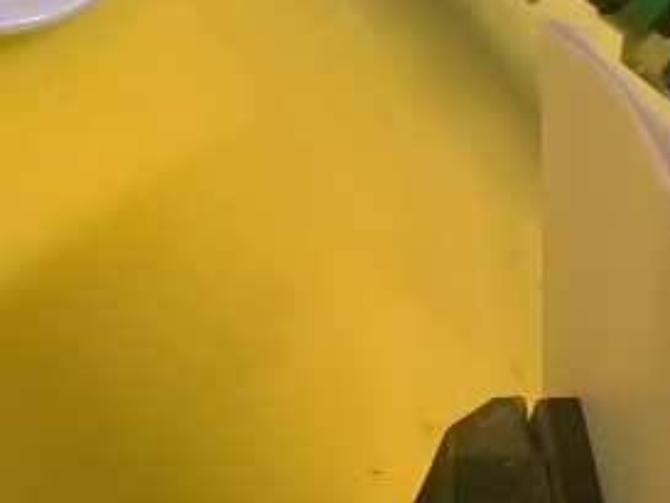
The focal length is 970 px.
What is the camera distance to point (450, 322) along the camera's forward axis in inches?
7.71

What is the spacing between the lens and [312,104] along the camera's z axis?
0.656ft

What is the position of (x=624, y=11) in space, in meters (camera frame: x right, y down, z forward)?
(0.072, -0.060, 0.242)

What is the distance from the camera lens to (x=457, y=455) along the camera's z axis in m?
0.07

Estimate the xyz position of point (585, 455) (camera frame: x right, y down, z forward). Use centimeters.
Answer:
(1.8, 1.5, 6.8)

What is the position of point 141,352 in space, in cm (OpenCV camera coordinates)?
(-2.6, 1.4, 13.7)

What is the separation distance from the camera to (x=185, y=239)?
0.15 m

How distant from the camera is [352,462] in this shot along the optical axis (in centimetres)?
15.3

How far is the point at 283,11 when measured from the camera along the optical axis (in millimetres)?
207

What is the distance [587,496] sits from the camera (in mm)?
65

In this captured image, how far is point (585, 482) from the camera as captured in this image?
66 millimetres

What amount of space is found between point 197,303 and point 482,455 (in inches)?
3.25

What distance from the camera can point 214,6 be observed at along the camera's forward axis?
0.19 m

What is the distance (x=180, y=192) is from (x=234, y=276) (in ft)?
0.05
